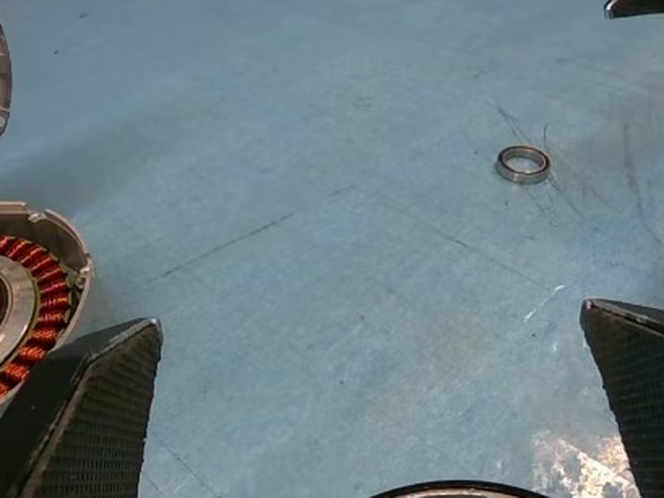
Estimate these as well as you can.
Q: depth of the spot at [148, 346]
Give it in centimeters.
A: 9.8 centimeters or so.
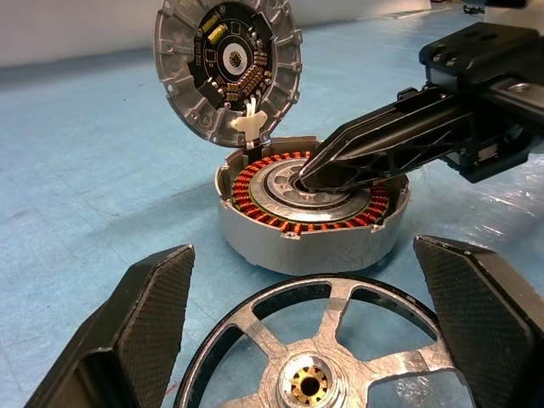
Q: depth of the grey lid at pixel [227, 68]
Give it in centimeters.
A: 17.2 centimeters or so.
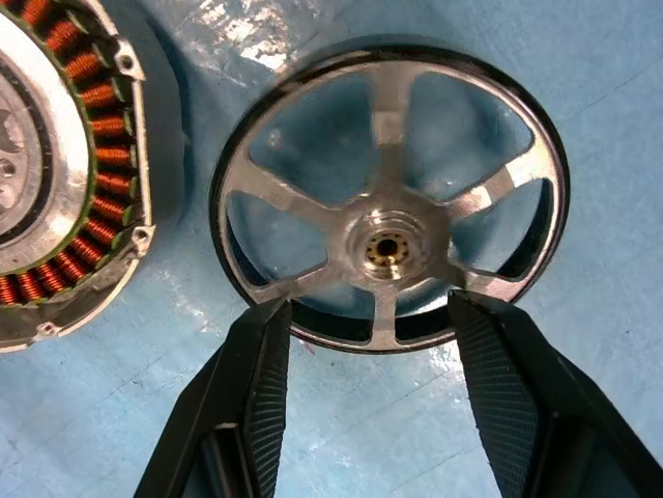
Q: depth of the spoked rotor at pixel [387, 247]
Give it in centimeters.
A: 9.9 centimeters or so.
